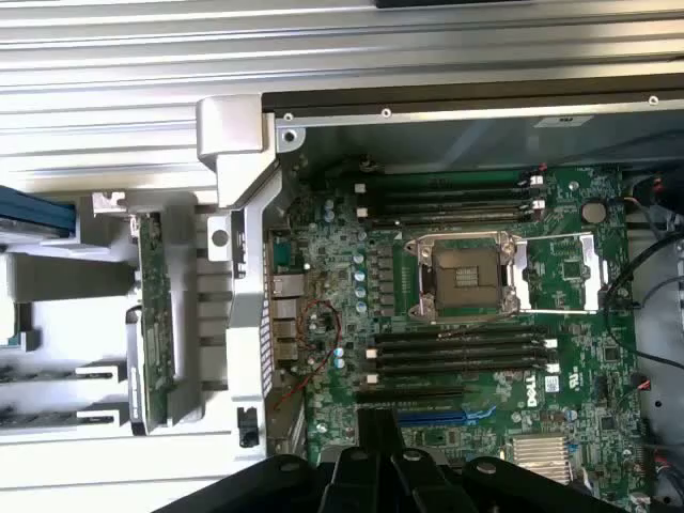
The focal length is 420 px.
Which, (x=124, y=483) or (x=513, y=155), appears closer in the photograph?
(x=513, y=155)

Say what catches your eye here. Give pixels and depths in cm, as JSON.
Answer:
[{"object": "ram", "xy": [157, 311], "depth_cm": 32.5}]

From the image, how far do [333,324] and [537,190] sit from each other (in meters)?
0.207

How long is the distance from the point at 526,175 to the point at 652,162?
0.105 meters

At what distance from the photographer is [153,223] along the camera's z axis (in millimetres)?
324

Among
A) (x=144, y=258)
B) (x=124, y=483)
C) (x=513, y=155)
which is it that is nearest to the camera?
(x=144, y=258)

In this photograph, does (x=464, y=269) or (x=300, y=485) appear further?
(x=464, y=269)

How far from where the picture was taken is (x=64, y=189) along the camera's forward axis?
0.387m

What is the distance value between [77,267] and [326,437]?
0.236 metres

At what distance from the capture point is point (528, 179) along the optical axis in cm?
35.3

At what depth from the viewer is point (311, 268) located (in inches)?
14.29

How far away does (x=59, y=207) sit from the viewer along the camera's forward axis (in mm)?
323

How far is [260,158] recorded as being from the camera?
0.217 m

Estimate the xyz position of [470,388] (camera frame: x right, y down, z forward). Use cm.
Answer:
(11.1, 10.9, 35.9)

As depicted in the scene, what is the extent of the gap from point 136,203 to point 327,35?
0.235 m

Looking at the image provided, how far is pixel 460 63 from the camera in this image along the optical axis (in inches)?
15.12

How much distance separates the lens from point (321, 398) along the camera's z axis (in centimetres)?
35.8

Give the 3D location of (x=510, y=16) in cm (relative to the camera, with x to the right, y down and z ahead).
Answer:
(15.6, -22.6, 38.3)
